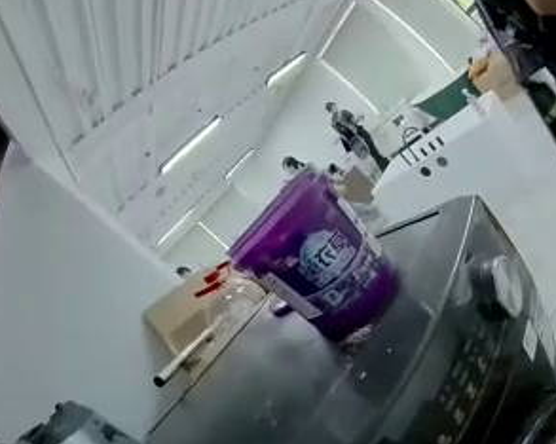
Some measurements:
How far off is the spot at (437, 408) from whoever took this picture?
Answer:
~21 cm
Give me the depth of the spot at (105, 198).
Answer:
~320 cm
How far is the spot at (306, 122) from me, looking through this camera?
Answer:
~566 cm
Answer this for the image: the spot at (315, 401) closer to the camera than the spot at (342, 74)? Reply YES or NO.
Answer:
YES
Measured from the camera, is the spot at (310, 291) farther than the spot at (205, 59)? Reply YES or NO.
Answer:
NO
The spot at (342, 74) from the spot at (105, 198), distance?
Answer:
~451 cm
